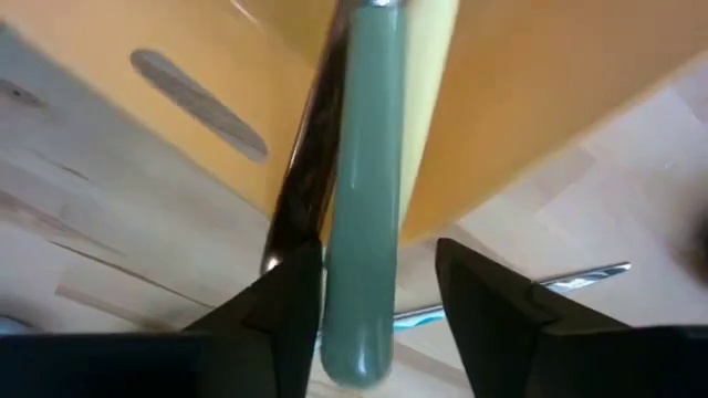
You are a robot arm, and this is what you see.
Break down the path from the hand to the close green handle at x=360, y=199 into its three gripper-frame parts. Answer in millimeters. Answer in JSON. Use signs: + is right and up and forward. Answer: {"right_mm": -9, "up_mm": 24, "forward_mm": -15}
